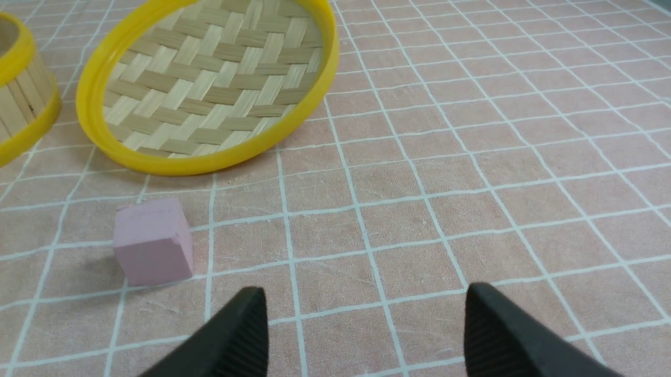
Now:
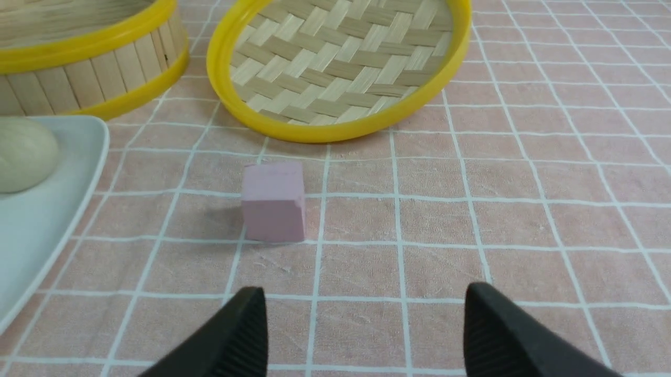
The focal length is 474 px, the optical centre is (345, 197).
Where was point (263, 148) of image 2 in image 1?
[144, 188]
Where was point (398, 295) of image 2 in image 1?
[293, 314]
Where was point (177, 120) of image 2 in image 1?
[50, 172]
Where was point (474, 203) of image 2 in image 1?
[361, 209]
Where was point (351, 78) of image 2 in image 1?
[231, 103]
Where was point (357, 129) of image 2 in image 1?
[239, 154]
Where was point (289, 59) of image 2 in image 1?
[166, 92]
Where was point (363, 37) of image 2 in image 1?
[239, 61]
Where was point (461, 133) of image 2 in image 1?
[345, 142]
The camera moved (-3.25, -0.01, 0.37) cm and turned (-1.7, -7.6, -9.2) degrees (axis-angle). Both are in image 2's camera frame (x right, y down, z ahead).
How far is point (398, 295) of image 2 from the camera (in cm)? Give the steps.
Match in image 1: (293, 314)
Lens distortion: small
Corrected for the turn = (293, 314) rotated by (1.7, 7.6, 9.2) degrees = (339, 294)
Disparity in x = 339 - 398 = -59 px
Pixels from centre = 339 - 345 = -6 px
Depth = (focal length * move right - pixels from centre * move ahead) / disparity = (474 * (-3.25) - (-6) * 0.37) / (-59) = (-1540.5 - (-2.22)) / (-59) = -1538.28 / (-59) = 26.1 cm
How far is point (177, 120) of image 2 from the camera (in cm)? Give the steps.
Match in image 1: (50, 172)
Lens distortion: small
Corrected for the turn = (50, 172) rotated by (1.7, 7.6, 9.2) degrees = (138, 121)
Disparity in x = 138 - 177 = -39 px
Pixels from centre = 138 - 345 = -207 px
Depth = (focal length * move right - pixels from centre * move ahead) / disparity = (474 * (-3.25) - (-207) * 0.37) / (-39) = (-1540.5 - (-76.59)) / (-39) = -1463.91 / (-39) = 37.5 cm
